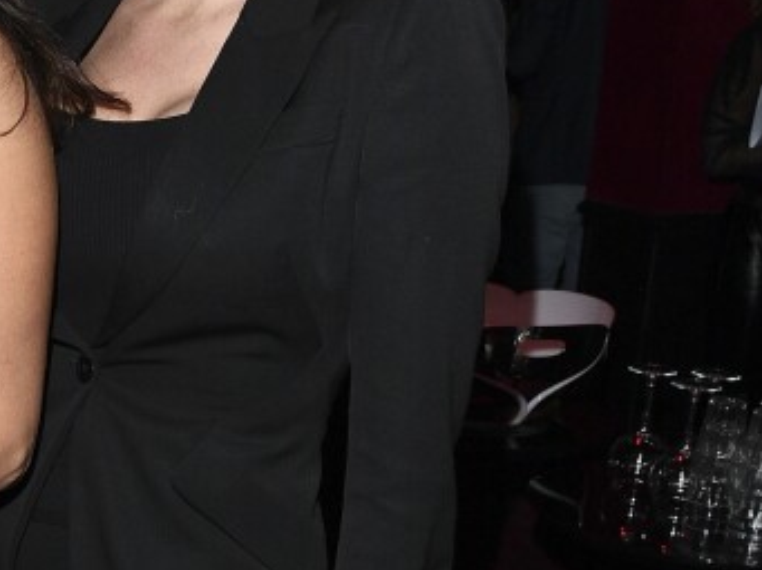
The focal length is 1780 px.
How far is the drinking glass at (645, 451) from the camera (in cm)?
370.7
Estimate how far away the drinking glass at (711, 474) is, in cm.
353.1
